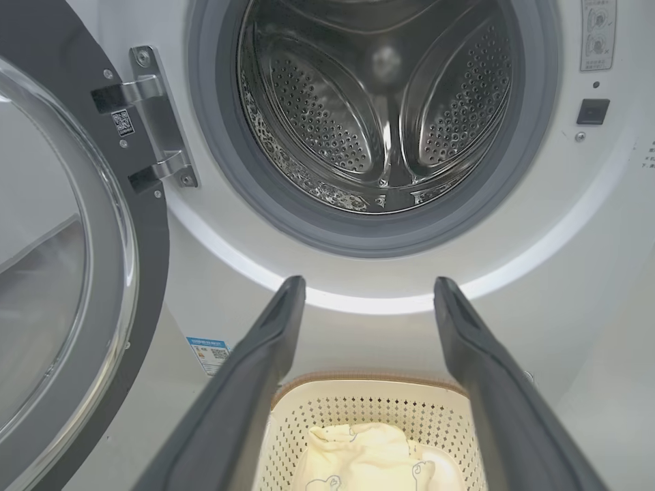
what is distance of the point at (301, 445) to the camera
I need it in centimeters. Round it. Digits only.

48

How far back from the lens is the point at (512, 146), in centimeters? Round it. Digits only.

28

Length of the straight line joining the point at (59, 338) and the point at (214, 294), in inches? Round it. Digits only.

7

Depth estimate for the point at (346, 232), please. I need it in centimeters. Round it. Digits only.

40

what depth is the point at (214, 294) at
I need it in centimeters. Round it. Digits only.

46

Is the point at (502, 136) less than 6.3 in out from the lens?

No.

